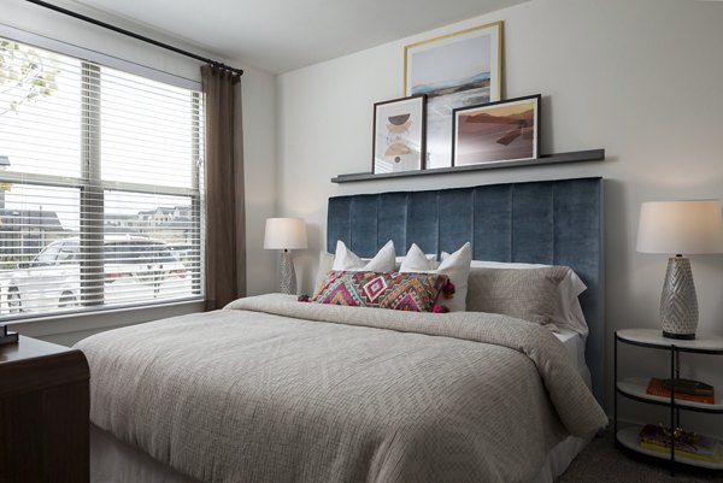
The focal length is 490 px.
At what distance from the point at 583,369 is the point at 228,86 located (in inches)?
127

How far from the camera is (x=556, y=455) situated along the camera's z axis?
6.84ft

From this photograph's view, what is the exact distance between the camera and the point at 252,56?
397 centimetres

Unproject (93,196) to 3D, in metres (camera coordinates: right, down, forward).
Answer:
(-1.75, -0.29, 3.17)

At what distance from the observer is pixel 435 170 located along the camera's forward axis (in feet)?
11.1

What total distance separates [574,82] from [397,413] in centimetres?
249

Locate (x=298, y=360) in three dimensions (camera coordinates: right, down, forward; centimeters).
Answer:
(-22, 41, 167)

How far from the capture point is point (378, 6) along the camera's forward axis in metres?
3.12

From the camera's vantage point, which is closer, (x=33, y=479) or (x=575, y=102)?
(x=33, y=479)

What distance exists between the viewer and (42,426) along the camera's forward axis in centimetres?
64

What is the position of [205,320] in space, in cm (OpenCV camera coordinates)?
(-80, 41, 249)

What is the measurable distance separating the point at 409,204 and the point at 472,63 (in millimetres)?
1039

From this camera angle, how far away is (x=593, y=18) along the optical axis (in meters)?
2.85

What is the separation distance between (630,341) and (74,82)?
139 inches

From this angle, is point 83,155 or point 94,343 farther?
point 83,155

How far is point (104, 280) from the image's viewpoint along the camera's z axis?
3.21 meters

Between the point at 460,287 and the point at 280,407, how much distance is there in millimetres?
1457

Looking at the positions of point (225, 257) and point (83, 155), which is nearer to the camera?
point (83, 155)

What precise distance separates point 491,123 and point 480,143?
15cm

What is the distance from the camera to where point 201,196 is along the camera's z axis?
12.5 feet

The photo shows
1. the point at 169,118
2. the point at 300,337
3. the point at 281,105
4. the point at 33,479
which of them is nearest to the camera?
the point at 33,479

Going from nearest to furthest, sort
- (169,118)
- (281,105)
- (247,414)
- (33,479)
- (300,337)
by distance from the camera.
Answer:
(33,479) → (247,414) → (300,337) → (169,118) → (281,105)

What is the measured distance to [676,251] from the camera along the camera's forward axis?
225cm
